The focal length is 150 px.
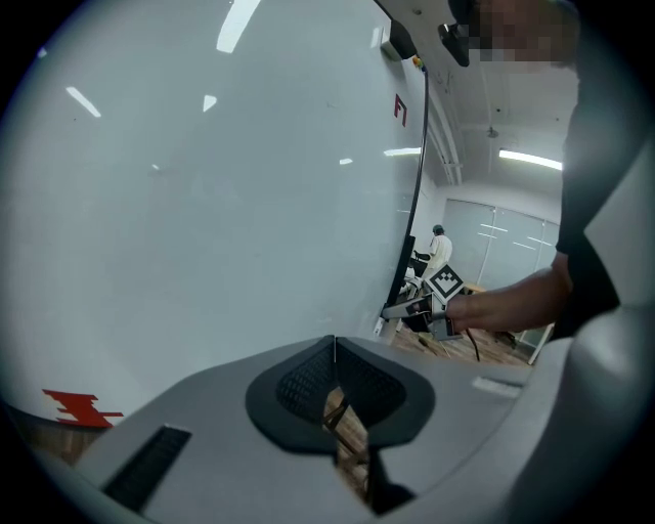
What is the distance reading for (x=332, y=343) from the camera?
94 mm

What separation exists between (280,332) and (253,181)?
0.173 m

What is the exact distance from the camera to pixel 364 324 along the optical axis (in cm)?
34.5

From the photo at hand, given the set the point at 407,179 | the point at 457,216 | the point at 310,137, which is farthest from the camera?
the point at 457,216

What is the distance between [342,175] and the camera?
177mm

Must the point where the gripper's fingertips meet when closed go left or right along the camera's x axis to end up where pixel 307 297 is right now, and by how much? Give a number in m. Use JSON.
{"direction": "left", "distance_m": 0.037}

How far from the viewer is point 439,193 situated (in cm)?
294.1

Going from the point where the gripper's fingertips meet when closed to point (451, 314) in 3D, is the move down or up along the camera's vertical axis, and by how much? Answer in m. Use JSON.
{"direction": "down", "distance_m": 0.054}

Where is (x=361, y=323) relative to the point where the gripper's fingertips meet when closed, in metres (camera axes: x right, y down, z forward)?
(0.065, 0.087, 0.222)

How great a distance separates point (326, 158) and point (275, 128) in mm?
65

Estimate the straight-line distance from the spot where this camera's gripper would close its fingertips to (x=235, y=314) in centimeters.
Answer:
10.7

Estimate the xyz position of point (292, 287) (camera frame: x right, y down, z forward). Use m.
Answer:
(-0.044, 0.030, 0.177)

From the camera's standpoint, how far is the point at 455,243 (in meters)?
2.801

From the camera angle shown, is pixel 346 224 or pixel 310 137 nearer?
pixel 310 137

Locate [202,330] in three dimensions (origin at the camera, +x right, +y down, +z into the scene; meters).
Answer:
(-0.123, 0.066, 0.117)

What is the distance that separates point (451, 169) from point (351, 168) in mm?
3396

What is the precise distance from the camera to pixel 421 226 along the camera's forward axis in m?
2.682

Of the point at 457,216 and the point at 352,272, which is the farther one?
the point at 457,216

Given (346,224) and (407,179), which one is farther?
(407,179)

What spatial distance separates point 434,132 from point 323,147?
2.480 metres

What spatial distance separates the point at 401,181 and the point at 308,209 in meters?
0.234

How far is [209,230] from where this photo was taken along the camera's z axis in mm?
104

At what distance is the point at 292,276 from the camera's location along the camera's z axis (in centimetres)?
17.3

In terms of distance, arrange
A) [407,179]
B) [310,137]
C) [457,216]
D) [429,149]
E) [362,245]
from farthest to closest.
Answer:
[457,216]
[429,149]
[407,179]
[362,245]
[310,137]

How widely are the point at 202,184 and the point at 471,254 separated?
395.6cm

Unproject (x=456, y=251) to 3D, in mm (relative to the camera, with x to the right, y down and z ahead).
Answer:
(2752, -231, 2792)

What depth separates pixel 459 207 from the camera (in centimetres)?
269.1
